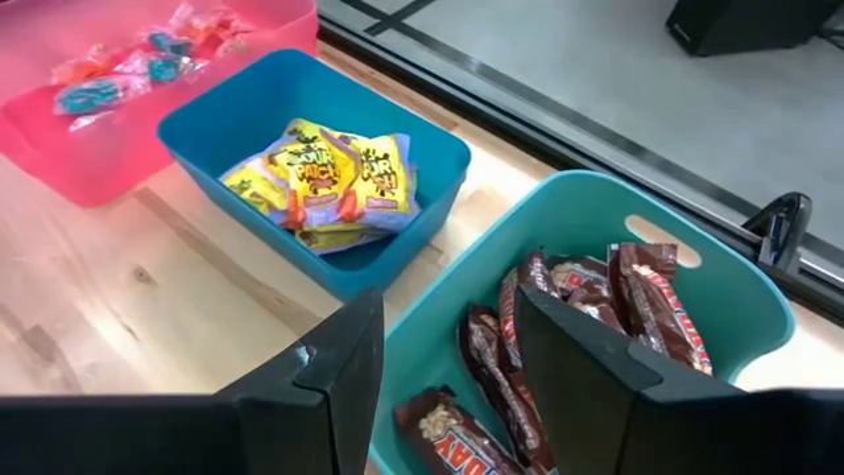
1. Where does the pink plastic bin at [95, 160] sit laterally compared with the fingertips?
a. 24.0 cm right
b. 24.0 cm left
b. 24.0 cm left
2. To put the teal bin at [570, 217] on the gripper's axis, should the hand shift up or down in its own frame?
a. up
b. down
b. down
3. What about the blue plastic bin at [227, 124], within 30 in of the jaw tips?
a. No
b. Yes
b. Yes
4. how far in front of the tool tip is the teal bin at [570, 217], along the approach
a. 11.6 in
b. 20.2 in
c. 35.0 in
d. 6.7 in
d. 6.7 in
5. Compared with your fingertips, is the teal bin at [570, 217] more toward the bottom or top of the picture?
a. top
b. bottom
a. top
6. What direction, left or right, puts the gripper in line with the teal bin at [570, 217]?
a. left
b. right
b. right
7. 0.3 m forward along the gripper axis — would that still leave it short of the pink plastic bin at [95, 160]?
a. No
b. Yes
a. No
